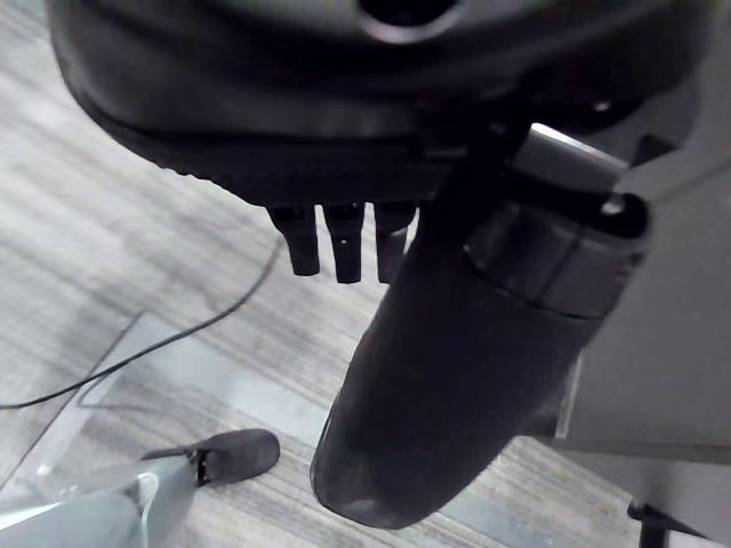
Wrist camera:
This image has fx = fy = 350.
Input: What's the camera depth reading for the point at 231,514? [inches]
Output: Approx. 20.9 inches
Input: Could you figure out which of the point at 200,508 and the point at 339,308 is farther away?
Output: The point at 339,308
Input: In terms of distance from the camera, by what margin does the point at 663,451 exceed the point at 433,322? [inches]
Output: Approx. 10.9 inches
Input: Okay, the point at 705,396 versus the point at 32,329: which one's closer to the camera?
Output: The point at 705,396
